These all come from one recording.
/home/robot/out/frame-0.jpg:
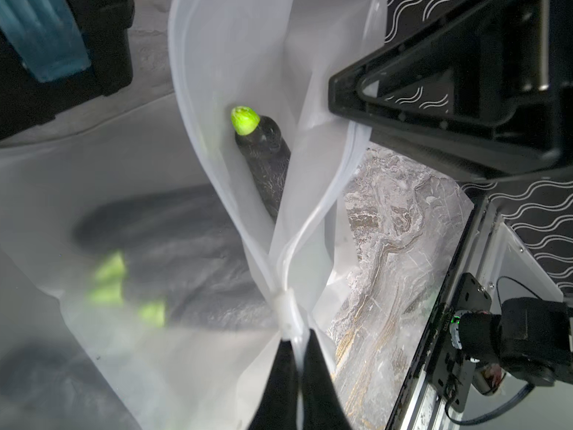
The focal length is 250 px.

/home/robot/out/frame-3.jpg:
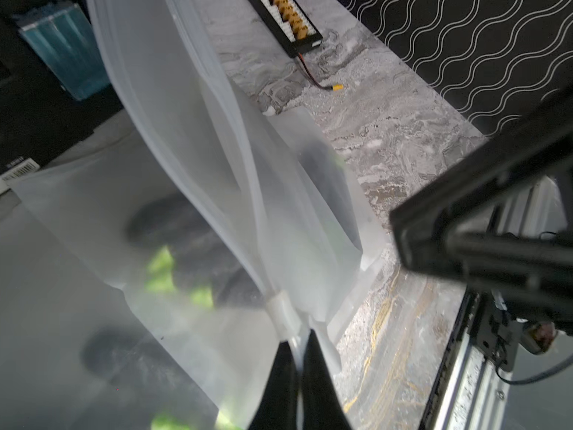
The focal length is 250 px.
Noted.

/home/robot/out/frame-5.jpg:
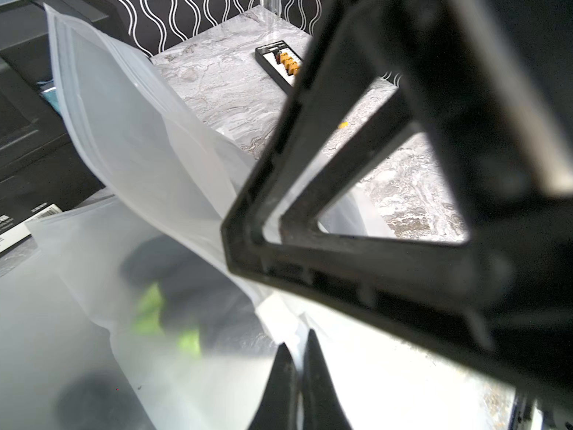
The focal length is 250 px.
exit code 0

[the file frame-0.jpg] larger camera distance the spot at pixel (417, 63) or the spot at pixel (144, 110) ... The spot at pixel (144, 110)
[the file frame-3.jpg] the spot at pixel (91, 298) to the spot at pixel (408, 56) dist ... 64 cm
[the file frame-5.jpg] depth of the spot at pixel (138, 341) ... 26 cm
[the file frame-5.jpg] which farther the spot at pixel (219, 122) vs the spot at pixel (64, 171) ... The spot at pixel (219, 122)
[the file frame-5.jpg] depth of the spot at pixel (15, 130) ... 23 cm
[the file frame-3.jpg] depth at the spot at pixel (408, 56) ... 49 cm
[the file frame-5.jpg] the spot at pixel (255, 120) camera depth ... 40 cm
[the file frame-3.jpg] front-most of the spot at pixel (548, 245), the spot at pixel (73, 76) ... The spot at pixel (548, 245)
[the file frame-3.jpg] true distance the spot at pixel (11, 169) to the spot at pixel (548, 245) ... 40 cm
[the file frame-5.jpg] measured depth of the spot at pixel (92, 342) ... 26 cm
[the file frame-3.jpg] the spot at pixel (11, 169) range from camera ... 25 cm
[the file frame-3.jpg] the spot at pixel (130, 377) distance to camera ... 26 cm
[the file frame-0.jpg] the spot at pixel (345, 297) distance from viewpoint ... 35 cm
